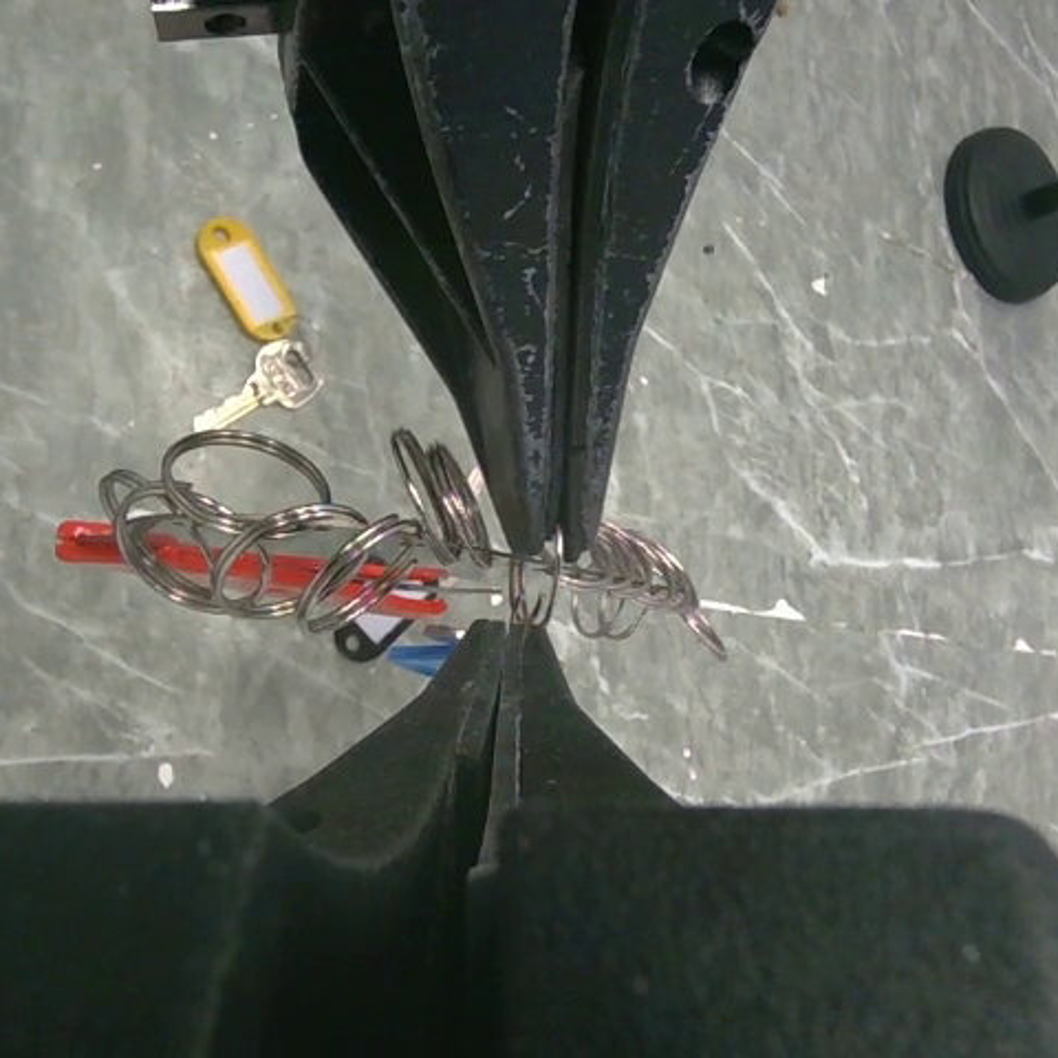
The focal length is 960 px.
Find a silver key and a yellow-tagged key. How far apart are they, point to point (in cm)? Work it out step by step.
Silver key: at (281, 384), depth ≈ 36.0 cm
Yellow-tagged key: at (230, 247), depth ≈ 35.3 cm
Gap across the image ≈ 5.3 cm
Depth gap = 36.0 - 35.3 = 0.7 cm
Total distance = √(gap across the image² + depth gap²) = √(5.3² + 0.7²) = 5.3 cm
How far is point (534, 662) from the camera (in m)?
0.123
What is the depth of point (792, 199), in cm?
51.2
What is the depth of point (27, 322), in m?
0.321
